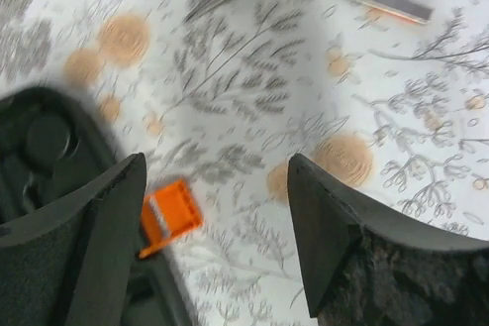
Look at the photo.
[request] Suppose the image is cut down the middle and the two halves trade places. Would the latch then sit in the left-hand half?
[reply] no
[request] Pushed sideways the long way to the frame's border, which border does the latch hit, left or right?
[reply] right
